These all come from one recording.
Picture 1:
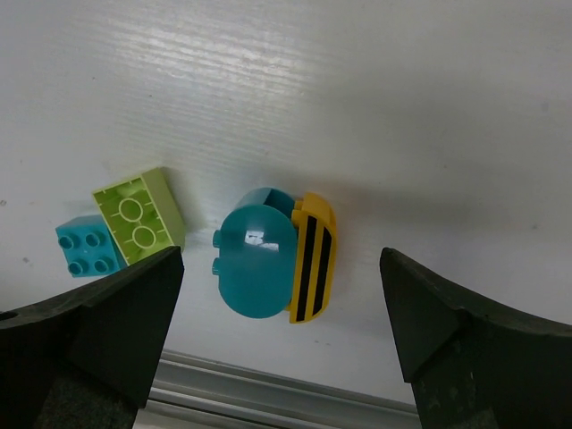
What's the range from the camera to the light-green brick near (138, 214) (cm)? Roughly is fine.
18
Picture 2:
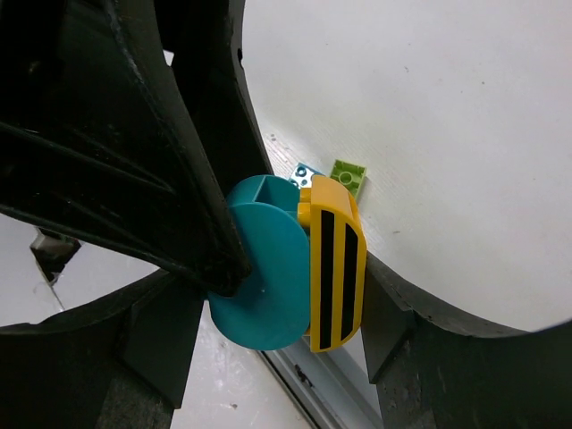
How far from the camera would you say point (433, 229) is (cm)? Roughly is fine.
33
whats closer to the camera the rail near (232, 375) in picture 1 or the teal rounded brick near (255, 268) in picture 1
teal rounded brick
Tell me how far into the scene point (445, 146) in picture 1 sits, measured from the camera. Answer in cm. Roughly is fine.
18
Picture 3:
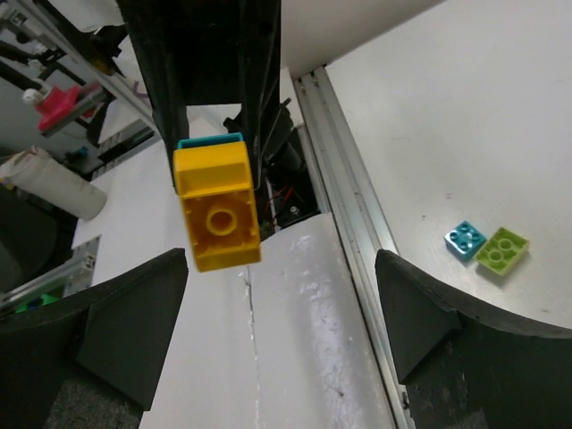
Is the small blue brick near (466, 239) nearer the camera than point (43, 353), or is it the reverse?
point (43, 353)
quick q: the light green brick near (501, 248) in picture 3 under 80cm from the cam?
yes
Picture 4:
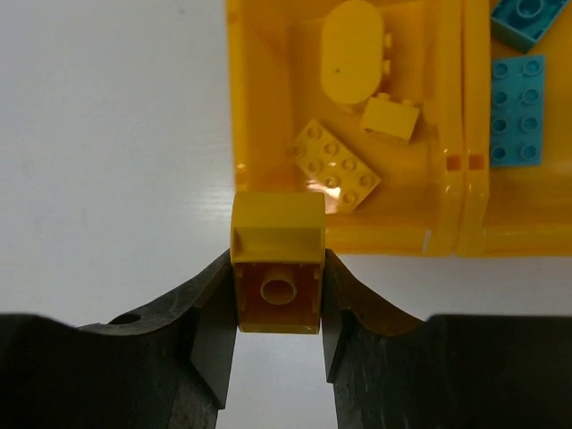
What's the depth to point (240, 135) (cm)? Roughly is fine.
19
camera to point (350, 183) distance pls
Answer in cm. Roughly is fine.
23
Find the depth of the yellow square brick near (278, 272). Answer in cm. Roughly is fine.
12
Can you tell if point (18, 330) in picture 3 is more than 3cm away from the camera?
yes
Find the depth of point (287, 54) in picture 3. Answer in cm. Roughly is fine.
73
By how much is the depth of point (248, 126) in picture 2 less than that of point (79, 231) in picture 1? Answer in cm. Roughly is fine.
4
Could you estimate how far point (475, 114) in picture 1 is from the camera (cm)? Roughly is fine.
17
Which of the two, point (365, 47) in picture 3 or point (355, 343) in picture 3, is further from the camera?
point (365, 47) in picture 3
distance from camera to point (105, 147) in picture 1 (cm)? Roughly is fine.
19
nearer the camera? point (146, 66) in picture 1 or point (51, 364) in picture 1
point (51, 364) in picture 1
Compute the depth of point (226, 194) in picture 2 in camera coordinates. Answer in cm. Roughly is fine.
16
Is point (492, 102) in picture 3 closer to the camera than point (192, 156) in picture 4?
no
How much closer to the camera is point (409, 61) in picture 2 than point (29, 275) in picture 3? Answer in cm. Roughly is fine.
114
